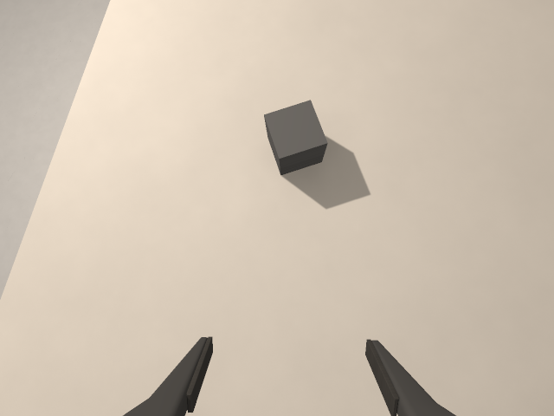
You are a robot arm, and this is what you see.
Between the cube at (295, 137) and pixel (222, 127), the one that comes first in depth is the cube at (295, 137).
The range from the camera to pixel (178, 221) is 23.6 cm.
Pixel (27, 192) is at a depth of 120.8 cm.
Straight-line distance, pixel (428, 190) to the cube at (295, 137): 12.4 cm.
